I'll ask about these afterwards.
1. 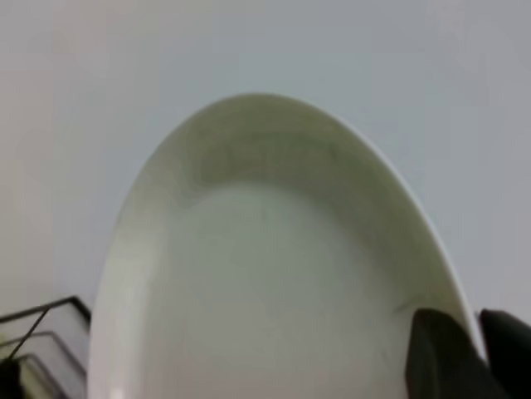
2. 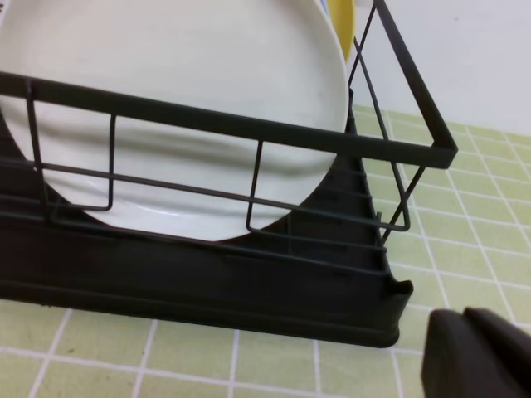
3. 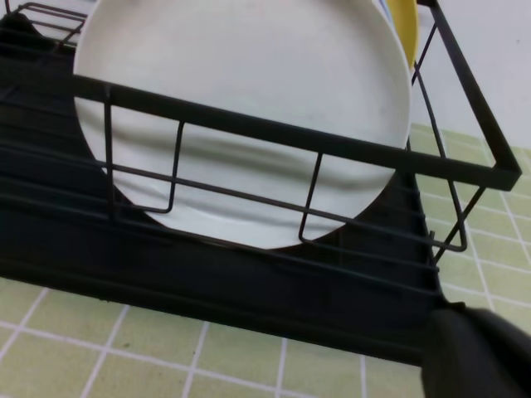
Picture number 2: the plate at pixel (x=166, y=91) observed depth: 31.2 cm
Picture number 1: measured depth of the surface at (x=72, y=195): 55.2 cm
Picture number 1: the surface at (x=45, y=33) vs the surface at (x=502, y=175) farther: the surface at (x=45, y=33)
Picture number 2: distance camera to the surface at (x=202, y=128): 24.6 cm
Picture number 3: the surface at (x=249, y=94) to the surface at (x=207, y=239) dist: 9.7 cm
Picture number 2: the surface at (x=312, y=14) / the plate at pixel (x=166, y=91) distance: 9.9 cm
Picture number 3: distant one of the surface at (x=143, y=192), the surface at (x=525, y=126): the surface at (x=525, y=126)
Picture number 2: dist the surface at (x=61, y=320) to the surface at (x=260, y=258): 12.7 cm
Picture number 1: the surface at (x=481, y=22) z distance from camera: 39.1 cm
